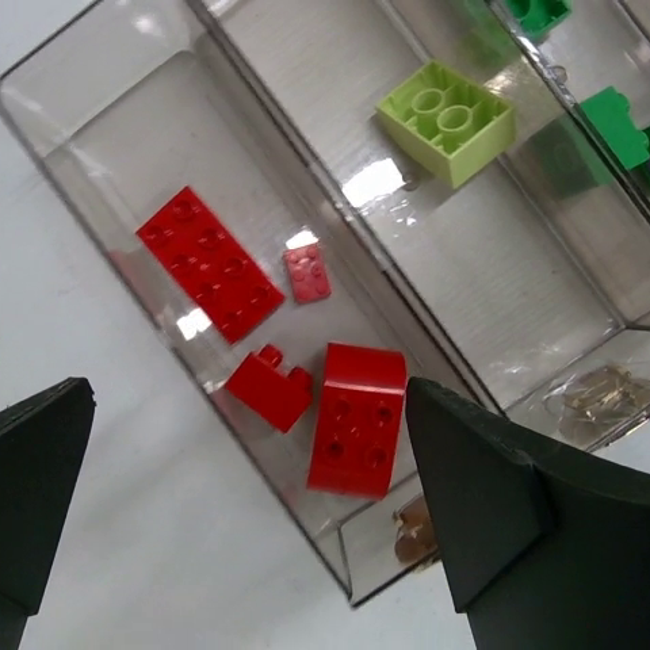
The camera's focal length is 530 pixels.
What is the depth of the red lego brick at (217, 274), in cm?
22.6
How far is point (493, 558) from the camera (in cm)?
9.4
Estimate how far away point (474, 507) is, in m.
0.103
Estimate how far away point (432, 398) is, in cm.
12.7
